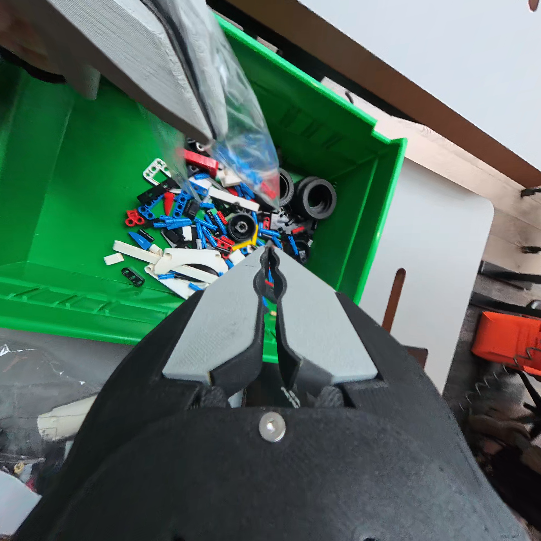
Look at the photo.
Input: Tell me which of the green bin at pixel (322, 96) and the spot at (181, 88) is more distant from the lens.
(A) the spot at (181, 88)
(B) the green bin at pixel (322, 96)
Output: B
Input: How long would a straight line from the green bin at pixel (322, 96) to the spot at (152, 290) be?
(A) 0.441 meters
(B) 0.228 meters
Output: B
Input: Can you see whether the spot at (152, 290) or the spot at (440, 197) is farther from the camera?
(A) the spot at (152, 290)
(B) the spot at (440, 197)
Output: B
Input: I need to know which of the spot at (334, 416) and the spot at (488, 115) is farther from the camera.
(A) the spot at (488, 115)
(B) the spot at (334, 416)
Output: A
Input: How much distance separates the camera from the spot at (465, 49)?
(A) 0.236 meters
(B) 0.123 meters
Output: A
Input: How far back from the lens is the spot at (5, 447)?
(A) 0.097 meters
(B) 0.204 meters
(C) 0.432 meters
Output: B
